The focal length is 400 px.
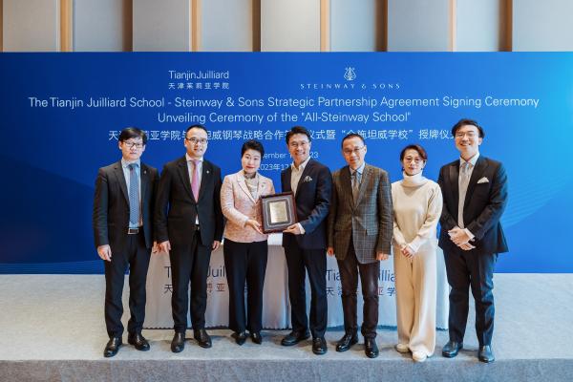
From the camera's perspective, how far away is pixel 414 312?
2666mm

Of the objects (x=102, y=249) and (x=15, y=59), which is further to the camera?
(x=15, y=59)

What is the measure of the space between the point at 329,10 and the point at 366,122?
4.65 feet

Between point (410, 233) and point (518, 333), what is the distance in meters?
1.34

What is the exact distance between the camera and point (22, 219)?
478 centimetres

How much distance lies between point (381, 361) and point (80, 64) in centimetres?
450

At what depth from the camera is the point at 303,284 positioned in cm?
281

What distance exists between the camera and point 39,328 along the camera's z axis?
3131 millimetres

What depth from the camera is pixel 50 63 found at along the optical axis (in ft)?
15.3

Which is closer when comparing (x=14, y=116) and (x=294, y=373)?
(x=294, y=373)

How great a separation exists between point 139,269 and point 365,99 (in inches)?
128

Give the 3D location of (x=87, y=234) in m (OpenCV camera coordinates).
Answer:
(-2.42, 0.53, 4.84)

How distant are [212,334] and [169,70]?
3.12 metres

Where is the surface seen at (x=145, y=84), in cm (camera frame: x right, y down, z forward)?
(-166, -126, 470)

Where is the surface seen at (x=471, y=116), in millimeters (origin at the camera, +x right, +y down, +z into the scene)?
(2190, -877, 4719)

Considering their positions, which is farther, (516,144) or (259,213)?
(516,144)

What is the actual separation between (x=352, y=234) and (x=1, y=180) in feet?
14.5

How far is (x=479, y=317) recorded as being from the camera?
8.43 ft

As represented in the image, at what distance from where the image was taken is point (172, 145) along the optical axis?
477cm

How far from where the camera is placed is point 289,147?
271cm

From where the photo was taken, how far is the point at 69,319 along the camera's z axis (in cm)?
333
